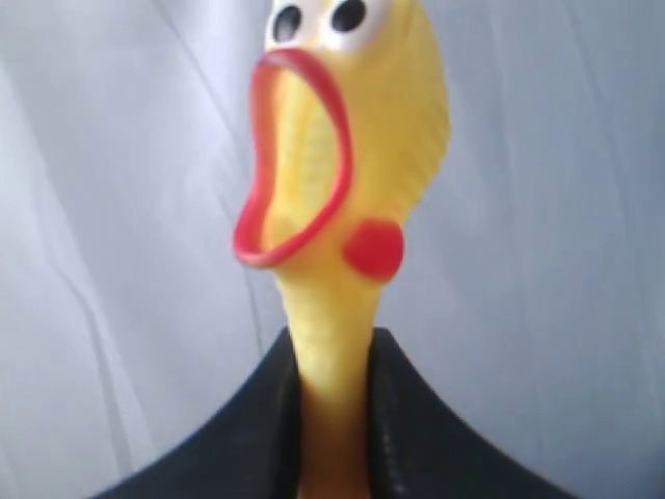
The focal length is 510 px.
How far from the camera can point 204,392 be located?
581mm

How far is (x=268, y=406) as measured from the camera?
3.19 inches

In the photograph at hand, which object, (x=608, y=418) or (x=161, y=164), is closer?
(x=161, y=164)

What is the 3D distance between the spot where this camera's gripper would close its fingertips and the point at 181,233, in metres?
0.455

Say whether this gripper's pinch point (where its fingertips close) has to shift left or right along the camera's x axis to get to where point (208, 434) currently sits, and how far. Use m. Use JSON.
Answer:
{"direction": "left", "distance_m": 0.020}

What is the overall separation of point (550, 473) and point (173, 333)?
606 mm

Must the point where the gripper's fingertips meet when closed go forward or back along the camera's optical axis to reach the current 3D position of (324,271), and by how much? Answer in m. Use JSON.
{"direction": "back", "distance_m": 0.024}

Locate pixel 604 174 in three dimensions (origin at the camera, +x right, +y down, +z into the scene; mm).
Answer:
(375, -71, 711)

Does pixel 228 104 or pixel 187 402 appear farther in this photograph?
pixel 187 402

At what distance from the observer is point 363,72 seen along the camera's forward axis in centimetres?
9.1

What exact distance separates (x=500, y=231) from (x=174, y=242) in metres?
0.412

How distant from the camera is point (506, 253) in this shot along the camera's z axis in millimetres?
686

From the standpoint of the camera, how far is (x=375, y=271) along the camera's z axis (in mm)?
99

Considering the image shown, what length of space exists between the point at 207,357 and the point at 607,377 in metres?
0.601

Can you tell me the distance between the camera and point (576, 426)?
78.1 cm

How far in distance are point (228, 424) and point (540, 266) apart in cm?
69.9

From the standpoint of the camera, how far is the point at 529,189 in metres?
0.678

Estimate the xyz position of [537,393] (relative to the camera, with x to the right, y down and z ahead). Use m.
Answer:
(0.298, 0.242, 0.746)

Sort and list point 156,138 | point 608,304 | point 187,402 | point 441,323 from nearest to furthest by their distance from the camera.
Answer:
point 156,138 < point 187,402 < point 441,323 < point 608,304

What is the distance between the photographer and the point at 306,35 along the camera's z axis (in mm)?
93

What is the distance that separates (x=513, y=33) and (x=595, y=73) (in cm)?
13.9

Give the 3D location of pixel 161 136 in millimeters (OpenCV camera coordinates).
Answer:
(-174, -91, 526)

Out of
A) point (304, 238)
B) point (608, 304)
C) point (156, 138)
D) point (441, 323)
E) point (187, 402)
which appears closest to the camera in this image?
point (304, 238)

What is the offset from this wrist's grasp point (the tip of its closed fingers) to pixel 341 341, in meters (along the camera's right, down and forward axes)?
(0.000, -0.009, -0.020)

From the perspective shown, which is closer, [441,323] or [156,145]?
[156,145]

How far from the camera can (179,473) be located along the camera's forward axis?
63 millimetres

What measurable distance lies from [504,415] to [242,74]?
1.905 ft
